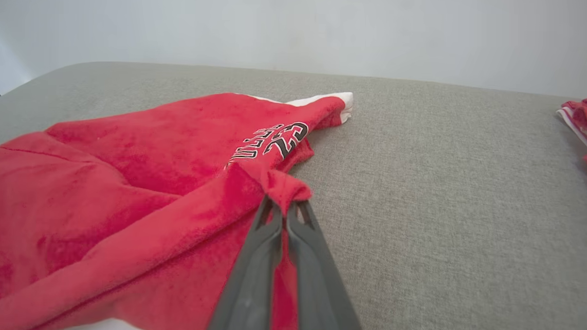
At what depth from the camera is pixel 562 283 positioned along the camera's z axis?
12.8cm

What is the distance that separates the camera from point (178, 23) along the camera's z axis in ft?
1.90

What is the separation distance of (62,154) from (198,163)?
0.294ft

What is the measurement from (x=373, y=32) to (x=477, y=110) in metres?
0.28

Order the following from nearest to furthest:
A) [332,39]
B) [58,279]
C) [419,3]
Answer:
[58,279], [419,3], [332,39]

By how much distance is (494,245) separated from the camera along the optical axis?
0.15 metres

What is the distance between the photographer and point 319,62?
1.759ft

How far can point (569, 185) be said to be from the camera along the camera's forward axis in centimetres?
17.7

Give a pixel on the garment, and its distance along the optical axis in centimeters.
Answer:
[118,186], 14.8 centimeters

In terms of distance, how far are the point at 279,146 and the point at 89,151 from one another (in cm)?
14.7

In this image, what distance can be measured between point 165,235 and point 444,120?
10.08 inches

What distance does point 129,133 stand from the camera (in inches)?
8.25

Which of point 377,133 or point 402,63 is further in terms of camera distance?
point 402,63

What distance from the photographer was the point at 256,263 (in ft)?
0.22

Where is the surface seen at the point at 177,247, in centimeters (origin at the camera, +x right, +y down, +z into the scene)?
(-5.8, 4.1, 12.3)

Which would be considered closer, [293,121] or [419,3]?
[293,121]

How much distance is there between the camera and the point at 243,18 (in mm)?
529

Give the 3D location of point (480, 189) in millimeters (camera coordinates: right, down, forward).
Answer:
(136, 17, 179)
